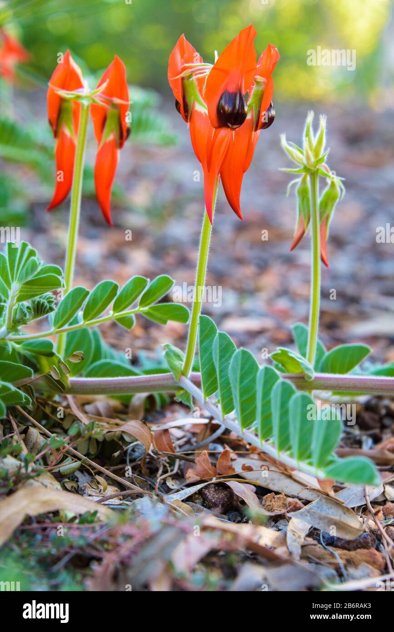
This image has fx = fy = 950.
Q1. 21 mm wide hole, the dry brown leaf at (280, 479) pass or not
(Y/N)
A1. Y.

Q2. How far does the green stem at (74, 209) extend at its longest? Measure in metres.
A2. Approx. 0.121 m.

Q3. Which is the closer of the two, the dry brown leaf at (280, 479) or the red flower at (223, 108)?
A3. The red flower.

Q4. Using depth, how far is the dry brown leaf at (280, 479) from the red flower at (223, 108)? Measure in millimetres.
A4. Approx. 177 mm.

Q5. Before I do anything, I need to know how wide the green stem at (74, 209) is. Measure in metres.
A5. Approx. 0.005 m.

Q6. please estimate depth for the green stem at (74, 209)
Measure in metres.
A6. Approx. 0.454 m.

